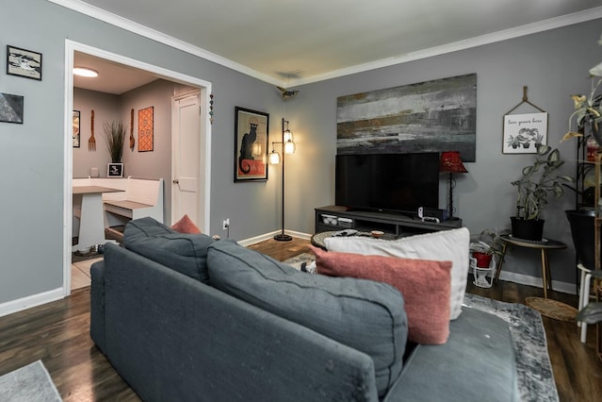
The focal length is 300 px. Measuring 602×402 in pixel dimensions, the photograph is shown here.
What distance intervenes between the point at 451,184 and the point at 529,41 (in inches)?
59.6

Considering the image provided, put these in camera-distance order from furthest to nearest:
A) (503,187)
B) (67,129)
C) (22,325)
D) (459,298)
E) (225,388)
(503,187) → (67,129) → (22,325) → (459,298) → (225,388)

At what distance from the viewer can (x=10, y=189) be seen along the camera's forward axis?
2.24 meters

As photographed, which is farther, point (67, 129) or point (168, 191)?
point (168, 191)

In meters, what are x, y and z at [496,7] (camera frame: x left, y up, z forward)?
(-1.67, 1.66, 2.53)

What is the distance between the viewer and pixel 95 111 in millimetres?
5201

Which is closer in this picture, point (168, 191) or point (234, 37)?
point (234, 37)

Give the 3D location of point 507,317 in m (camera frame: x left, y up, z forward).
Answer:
(-1.55, -0.88, 2.23)

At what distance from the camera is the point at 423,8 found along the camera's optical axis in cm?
257

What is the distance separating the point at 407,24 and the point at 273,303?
9.86ft

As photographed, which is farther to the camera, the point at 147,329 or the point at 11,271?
the point at 11,271

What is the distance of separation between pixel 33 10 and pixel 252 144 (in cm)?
249

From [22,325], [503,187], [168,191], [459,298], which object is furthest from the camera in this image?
[168,191]

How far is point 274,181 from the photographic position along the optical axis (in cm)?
476

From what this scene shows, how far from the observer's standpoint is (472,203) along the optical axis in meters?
3.21

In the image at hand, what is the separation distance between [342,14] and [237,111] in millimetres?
1850

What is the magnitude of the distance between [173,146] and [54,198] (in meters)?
2.05

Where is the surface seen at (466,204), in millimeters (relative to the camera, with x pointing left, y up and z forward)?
(-1815, -36, 3248)

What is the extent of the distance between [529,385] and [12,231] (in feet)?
11.6

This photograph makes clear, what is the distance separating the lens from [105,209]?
196 inches

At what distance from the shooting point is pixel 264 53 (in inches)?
140

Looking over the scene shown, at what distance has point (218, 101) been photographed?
373 centimetres

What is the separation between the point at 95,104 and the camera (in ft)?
17.1
